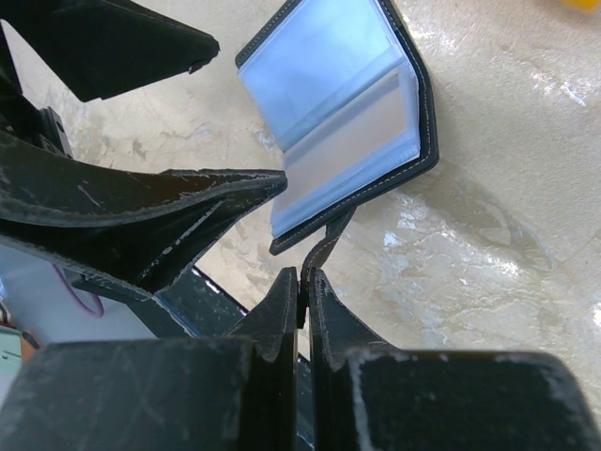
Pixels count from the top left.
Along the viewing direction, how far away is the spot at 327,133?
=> 0.209 m
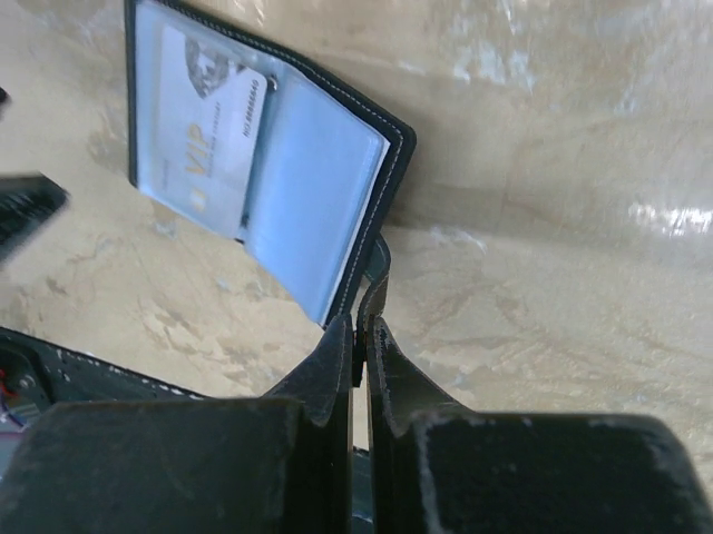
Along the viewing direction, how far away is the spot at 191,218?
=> 0.234 m
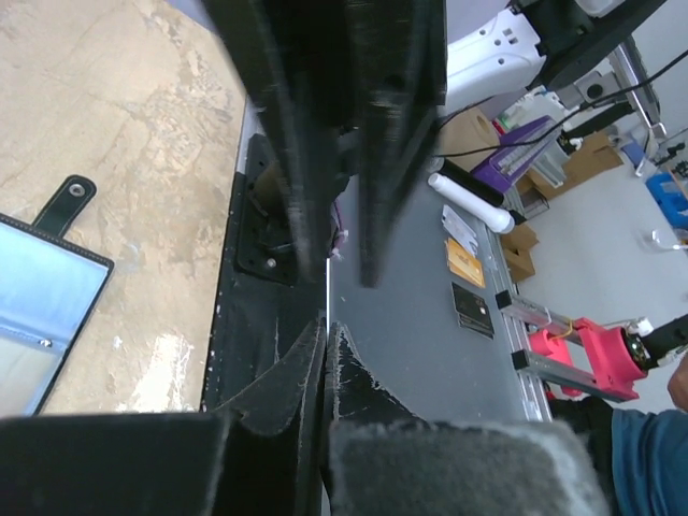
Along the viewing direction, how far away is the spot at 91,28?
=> 0.440 m
